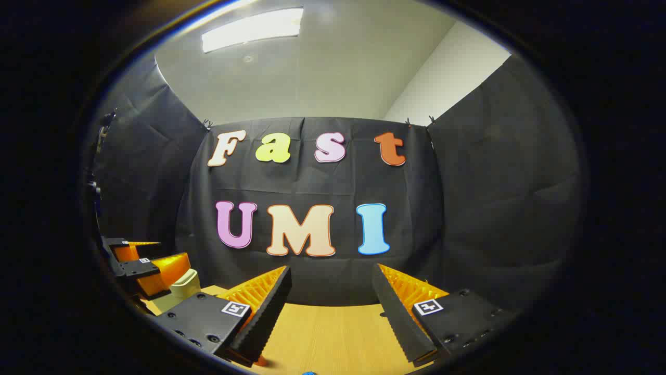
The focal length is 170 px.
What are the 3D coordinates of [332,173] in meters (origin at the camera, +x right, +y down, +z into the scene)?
(0.024, -0.192, 0.940)

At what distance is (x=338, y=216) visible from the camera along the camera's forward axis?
839mm

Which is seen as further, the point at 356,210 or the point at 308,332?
the point at 356,210

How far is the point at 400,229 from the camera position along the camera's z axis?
0.802 m

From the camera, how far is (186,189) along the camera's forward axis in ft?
3.139

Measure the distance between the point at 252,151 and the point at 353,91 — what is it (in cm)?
185.2

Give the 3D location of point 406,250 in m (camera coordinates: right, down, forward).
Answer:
(0.392, 0.263, 0.770)

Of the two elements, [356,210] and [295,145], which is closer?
[356,210]

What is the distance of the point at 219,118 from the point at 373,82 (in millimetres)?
2467

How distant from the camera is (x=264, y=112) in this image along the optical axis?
7.109ft

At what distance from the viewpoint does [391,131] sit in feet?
3.535

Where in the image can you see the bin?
(184,283)

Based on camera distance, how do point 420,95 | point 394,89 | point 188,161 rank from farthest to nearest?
1. point 394,89
2. point 420,95
3. point 188,161

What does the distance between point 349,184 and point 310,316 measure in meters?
0.787

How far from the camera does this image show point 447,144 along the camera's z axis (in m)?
0.826

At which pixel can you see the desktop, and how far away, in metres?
(337, 333), 0.486 metres

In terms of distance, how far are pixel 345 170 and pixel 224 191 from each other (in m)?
0.745

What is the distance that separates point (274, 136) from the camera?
1068 mm

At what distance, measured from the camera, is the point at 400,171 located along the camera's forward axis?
0.933 meters
